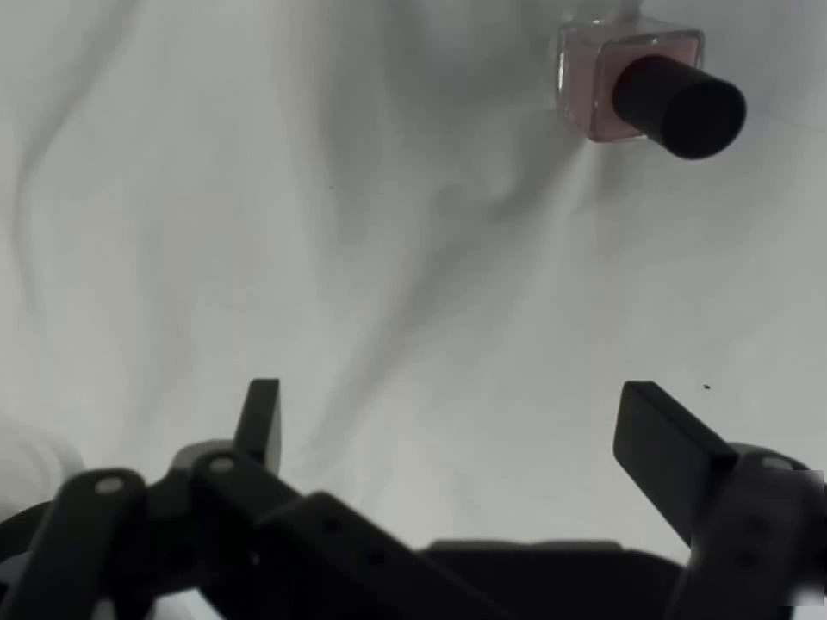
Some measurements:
Checking the white cloth against the black-capped pink polish bottle, the farther from the camera turns out to be the white cloth.
The width of the long black cap is 1.9 centimeters.
